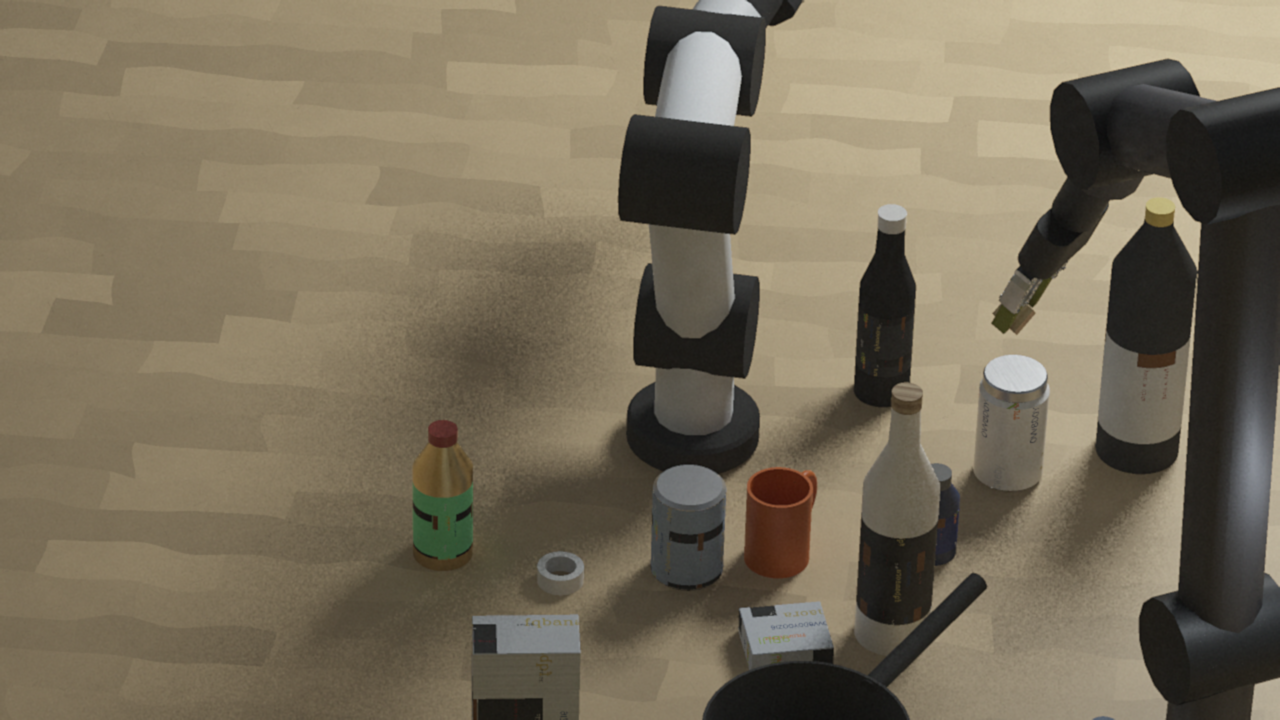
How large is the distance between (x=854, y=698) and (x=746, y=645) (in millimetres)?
199

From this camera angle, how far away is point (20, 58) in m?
6.149

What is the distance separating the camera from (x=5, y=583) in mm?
5371

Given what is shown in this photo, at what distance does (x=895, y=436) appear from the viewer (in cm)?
517.9

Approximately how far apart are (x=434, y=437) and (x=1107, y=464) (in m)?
0.738

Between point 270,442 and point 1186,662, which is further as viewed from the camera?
point 270,442

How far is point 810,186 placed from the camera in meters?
5.974

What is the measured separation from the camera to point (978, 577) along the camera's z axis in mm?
5181

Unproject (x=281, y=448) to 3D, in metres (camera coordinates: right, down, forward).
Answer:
(-0.375, 0.093, 5.562)

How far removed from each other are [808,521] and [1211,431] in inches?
24.62

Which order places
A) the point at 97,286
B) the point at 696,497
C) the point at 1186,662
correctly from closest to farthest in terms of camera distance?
1. the point at 1186,662
2. the point at 696,497
3. the point at 97,286

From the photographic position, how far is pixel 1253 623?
5002mm

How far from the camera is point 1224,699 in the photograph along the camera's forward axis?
5.040m

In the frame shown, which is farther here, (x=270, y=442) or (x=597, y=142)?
(x=597, y=142)

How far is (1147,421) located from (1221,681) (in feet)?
1.855

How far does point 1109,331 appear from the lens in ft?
18.003

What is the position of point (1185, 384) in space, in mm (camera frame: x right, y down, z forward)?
(567, 25, 5528)
